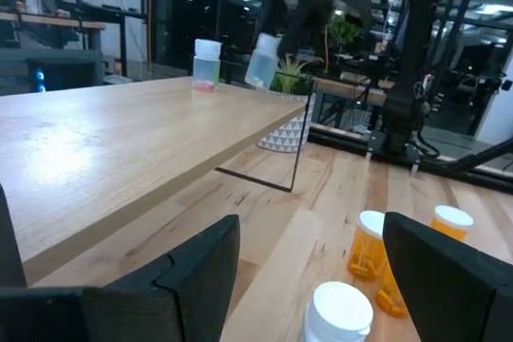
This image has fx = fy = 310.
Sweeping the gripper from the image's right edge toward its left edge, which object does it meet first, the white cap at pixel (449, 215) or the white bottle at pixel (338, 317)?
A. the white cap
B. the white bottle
A. the white cap
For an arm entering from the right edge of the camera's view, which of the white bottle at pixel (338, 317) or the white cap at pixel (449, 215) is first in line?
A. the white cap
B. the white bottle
A. the white cap
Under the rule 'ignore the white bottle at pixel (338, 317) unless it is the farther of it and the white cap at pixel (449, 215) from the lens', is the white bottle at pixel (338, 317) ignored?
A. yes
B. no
A. yes
